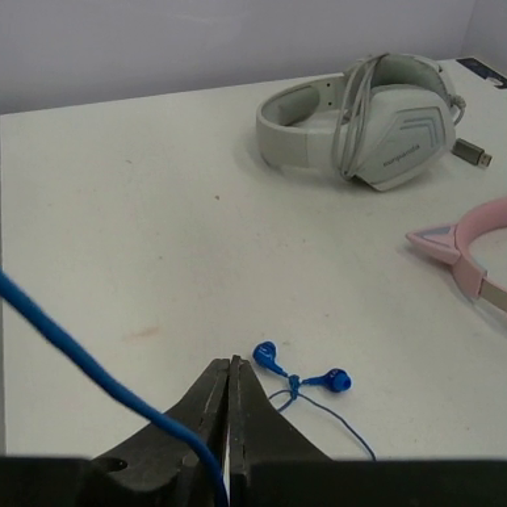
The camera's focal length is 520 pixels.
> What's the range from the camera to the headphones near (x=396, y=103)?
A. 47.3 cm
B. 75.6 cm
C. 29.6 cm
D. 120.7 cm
A.
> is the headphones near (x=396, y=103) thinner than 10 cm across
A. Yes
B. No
B.
